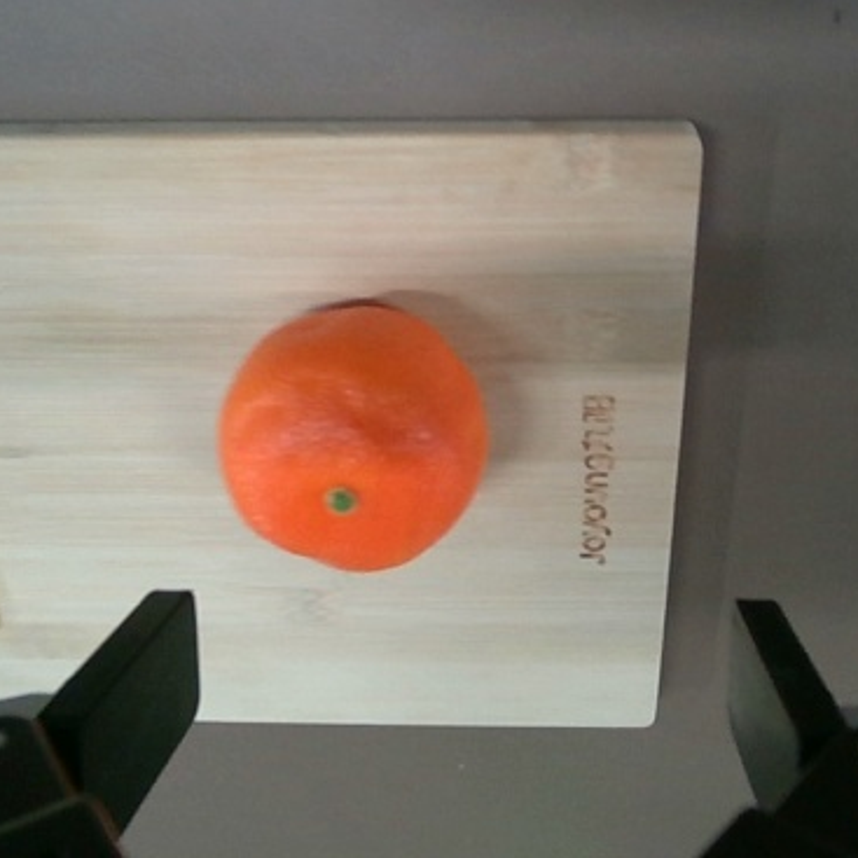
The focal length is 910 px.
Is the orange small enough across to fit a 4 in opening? yes
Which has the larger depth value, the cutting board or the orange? the cutting board
